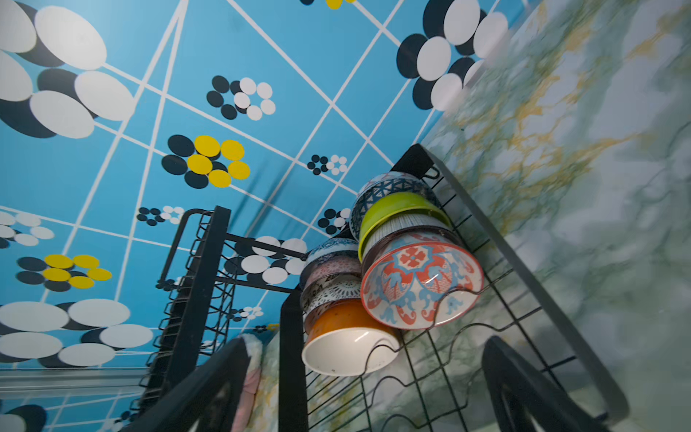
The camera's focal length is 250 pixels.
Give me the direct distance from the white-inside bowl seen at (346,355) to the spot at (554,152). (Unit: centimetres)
33.8 centimetres
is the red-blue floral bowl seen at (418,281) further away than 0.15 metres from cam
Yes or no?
Yes
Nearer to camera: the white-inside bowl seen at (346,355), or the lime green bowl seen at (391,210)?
The lime green bowl
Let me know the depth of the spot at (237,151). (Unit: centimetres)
39.4 centimetres
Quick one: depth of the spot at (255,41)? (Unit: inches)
12.4 inches
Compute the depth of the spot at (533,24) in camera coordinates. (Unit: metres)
0.308 metres
